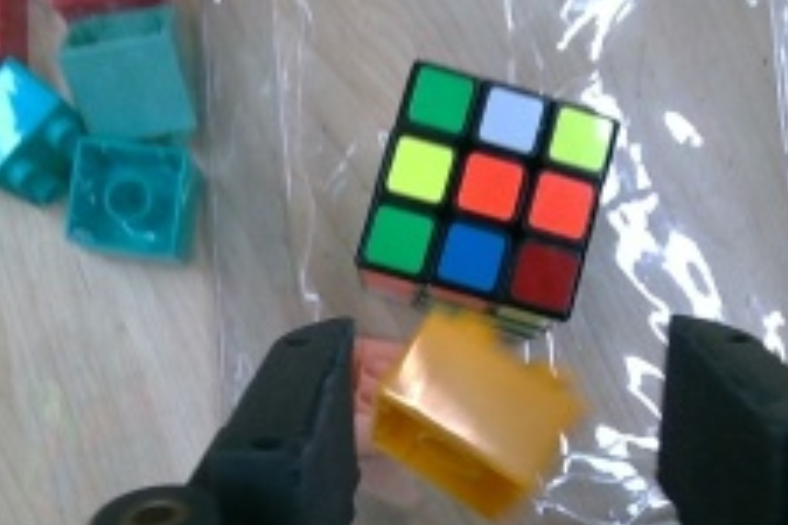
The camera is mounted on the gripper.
> To put the blue brick located at column 8, row 138 dead centre, is aiming the camera a bit more to the left the correct fix?
yes
> To crop this photo so the blue brick located at column 8, row 138 stays in but the cube located at column 478, row 236 is cut off, which side should I trim from, right or left?
right
> Would taping a card over the right half of the image leave the teal building block located at column 134, row 180 mostly uncovered?
yes
> Should a person facing the camera turn left to look at the teal building block located at column 134, row 180?
no
